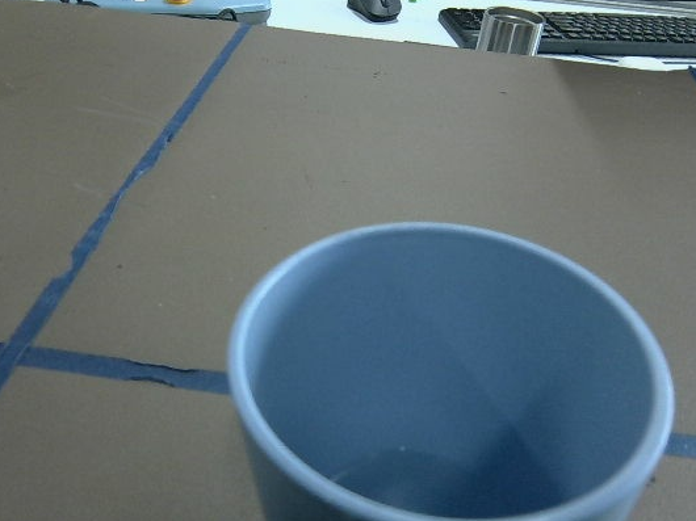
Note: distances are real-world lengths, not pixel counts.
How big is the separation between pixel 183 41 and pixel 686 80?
1.445ft

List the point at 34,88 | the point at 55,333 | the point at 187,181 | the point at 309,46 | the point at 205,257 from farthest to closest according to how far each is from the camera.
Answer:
the point at 309,46 > the point at 34,88 > the point at 187,181 > the point at 205,257 > the point at 55,333

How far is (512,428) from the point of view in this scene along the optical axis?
0.179 meters

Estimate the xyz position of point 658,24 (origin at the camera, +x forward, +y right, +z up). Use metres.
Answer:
(0.937, 0.479, 0.365)

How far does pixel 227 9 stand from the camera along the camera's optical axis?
792 millimetres

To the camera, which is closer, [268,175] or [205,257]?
[205,257]

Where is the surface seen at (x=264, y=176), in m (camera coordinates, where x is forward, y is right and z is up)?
(0.357, -0.049, 0.050)

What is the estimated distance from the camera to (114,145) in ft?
1.209

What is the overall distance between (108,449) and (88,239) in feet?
0.405

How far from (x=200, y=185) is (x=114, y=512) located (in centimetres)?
19.4

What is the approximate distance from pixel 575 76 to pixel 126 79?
0.369m

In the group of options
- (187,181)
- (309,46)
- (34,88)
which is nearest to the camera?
(187,181)

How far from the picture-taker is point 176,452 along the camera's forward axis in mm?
213

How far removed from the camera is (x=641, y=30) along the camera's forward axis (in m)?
0.905

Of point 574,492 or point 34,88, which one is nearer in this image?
point 574,492

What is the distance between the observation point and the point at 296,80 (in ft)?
1.532

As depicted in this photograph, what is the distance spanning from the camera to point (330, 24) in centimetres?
86.7

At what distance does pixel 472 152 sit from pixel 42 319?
0.276 m

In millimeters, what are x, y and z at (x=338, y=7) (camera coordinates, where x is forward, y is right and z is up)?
(928, -15, 393)

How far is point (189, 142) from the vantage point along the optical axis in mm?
380

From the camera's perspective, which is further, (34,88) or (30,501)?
(34,88)

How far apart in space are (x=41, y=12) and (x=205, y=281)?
39.9 centimetres

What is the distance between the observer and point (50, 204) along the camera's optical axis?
12.46 inches
